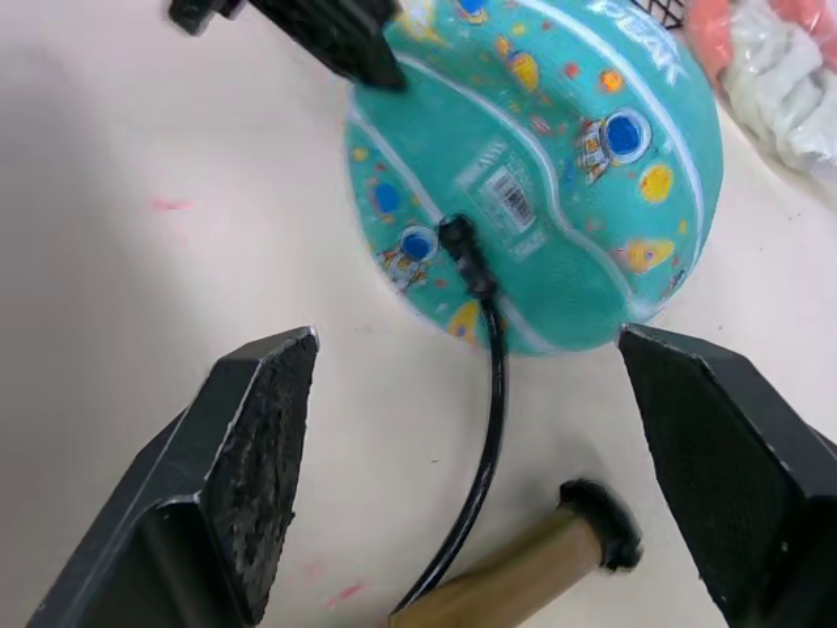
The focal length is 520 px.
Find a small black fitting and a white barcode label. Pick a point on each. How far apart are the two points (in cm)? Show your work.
Small black fitting: at (458, 234), depth ~ 23.0 cm
White barcode label: at (501, 183), depth ~ 23.1 cm
Gap across the image ~ 3.0 cm
Depth gap = 23.1 - 23.0 = 0.1 cm
Straight-line distance = sqrt(gap across the image**2 + depth gap**2) = sqrt(3.0**2 + 0.1**2) = 3.0 cm
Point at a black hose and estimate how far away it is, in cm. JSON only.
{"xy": [437, 568], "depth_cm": 22.4}
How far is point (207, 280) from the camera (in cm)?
26.6
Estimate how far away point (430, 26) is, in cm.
20.3
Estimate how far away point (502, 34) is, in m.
0.187
